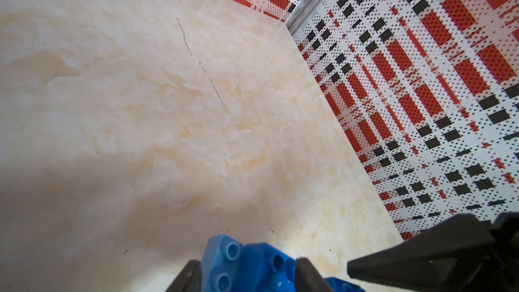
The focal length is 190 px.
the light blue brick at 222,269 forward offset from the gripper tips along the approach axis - 0.3 inches
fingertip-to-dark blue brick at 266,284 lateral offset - Right 0.4 inches
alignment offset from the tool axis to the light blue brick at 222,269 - Left 0.6 inches and down 0.5 inches
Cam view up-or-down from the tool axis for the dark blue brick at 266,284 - Down
